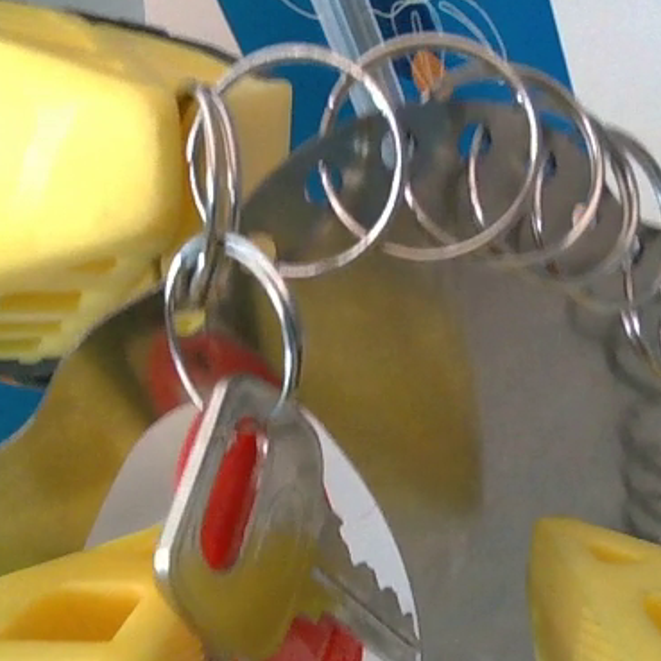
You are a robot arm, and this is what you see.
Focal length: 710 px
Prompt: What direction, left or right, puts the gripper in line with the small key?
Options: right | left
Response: left

